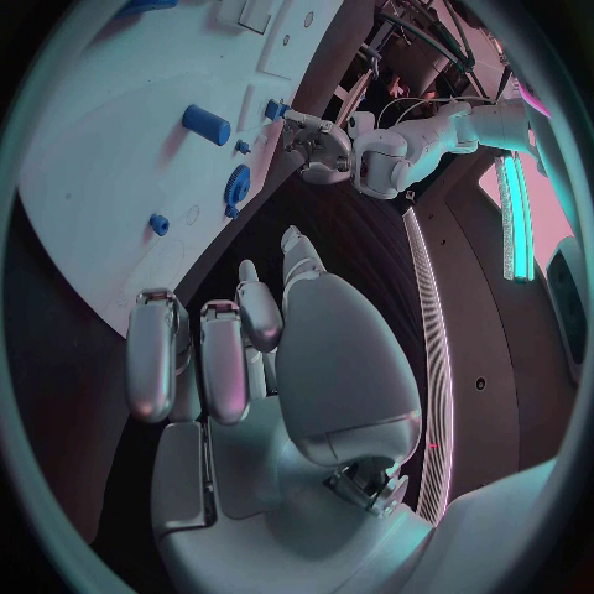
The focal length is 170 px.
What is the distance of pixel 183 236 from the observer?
0.184 meters

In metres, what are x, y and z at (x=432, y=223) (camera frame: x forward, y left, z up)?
(1.915, -2.126, 0.901)

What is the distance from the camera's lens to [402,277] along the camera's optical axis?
1455 mm

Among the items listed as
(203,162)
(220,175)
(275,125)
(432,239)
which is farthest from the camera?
(432,239)

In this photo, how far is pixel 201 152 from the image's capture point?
0.129 meters

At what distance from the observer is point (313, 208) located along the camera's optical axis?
1.025 metres

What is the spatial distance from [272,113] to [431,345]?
5.983ft

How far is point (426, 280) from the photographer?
1638mm

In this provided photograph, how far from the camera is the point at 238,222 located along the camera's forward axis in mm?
392

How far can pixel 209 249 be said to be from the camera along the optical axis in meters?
0.307

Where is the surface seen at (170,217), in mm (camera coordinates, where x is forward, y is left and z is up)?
(137, 125, 66)

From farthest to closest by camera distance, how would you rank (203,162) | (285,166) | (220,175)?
(285,166), (220,175), (203,162)

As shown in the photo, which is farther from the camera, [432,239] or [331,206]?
[432,239]

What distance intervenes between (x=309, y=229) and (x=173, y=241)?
2.700ft

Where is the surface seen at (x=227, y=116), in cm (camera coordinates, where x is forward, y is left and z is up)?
(13.1, 7.0, 15.6)

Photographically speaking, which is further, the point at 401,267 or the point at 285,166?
the point at 401,267

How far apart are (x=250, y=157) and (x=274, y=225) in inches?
20.78

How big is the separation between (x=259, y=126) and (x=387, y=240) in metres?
1.779

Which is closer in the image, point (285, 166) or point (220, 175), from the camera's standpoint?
point (220, 175)

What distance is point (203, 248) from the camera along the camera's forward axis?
0.259 m

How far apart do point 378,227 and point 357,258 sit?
2.561 feet

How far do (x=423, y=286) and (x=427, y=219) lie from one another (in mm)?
1162

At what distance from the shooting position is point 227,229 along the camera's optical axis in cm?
34.4
